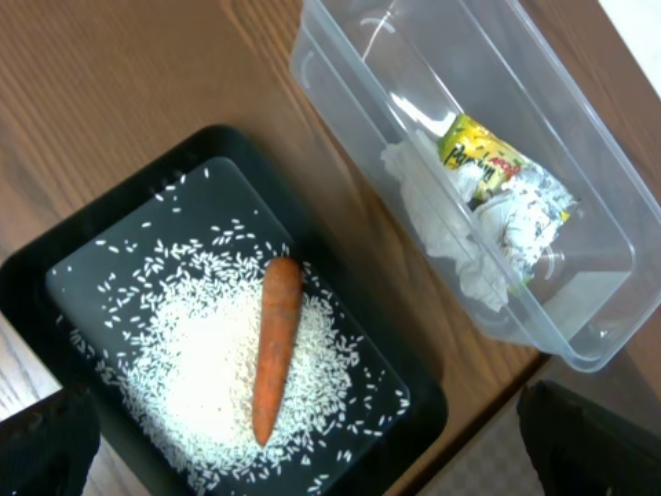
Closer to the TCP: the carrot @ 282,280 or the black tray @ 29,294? It's the carrot that's closer.
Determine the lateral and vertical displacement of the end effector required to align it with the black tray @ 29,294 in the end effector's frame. You'd move 0.181 m to the left and 0.083 m down.
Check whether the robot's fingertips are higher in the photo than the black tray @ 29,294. No.
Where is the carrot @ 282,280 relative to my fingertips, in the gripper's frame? Using the gripper's own axes, the move from the fingertips to the carrot @ 282,280 is 0.015 m to the left, 0.085 m down and 0.200 m forward.
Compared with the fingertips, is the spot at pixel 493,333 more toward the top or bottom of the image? The spot at pixel 493,333 is closer to the top edge than the fingertips.
